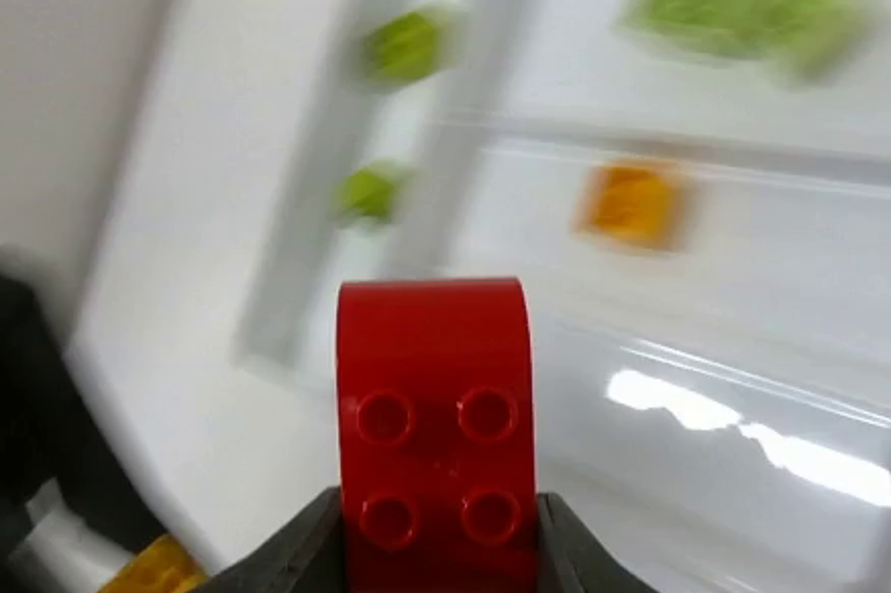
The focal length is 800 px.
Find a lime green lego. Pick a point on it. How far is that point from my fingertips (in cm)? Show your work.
Where the fingertips would meet: pixel (443, 509), depth ≈ 14.9 cm
Lime green lego: pixel (404, 49), depth ≈ 46.1 cm
Forward = object depth - fingertip depth = 46.1 - 14.9 = 31.2 cm
Right of the fingertips ≈ -3.5 cm
Down from the fingertips ≈ -22.5 cm
Total distance = sqrt(forward^2 + right^2 + down^2) = sqrt(31.2^2 + (-3.5)^2 + (-22.5)^2) = 38.6 cm
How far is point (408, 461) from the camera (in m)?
0.129
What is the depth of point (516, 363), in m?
0.130
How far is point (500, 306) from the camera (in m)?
0.135
